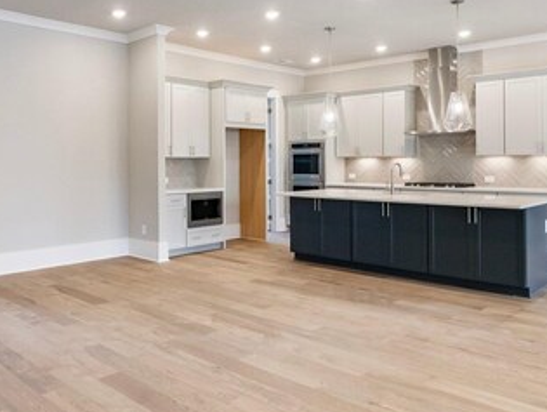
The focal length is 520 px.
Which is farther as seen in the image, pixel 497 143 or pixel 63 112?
pixel 497 143

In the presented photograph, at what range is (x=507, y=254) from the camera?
527cm

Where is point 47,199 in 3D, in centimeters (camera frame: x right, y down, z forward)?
(-280, -9, 618)

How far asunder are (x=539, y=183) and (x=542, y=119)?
0.97 m

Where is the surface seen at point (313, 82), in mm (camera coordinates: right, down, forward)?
(725, -2384, 9998)

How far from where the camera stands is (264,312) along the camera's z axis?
4.66 metres

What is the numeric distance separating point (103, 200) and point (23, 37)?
7.51 ft

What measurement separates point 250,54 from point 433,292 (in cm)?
482

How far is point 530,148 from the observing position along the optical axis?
24.2ft

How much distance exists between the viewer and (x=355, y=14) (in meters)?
6.20

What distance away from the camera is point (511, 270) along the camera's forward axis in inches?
207

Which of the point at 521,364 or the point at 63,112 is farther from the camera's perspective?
the point at 63,112

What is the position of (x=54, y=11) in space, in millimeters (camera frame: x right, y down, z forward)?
(-2530, -2246, 5609)

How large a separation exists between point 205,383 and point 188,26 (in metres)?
4.79

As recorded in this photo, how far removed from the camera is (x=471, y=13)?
6.29 meters

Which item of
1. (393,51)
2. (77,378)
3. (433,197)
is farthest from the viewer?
(393,51)

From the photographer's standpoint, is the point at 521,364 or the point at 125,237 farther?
the point at 125,237

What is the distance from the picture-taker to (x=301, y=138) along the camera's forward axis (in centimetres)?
933

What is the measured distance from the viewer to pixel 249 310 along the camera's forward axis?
4693mm

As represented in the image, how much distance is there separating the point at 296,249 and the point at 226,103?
249 cm

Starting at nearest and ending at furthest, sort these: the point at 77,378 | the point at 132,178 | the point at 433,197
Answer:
1. the point at 77,378
2. the point at 433,197
3. the point at 132,178

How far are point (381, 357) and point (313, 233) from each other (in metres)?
3.06

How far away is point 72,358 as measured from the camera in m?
3.45
